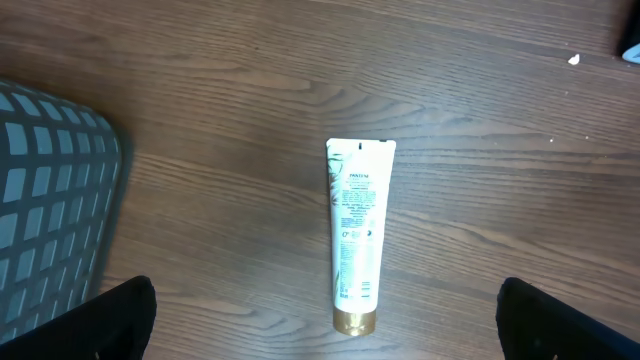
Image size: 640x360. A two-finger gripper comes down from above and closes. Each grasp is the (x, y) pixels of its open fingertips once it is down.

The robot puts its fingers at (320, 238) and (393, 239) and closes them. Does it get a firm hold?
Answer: Yes

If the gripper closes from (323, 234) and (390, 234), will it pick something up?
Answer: Yes

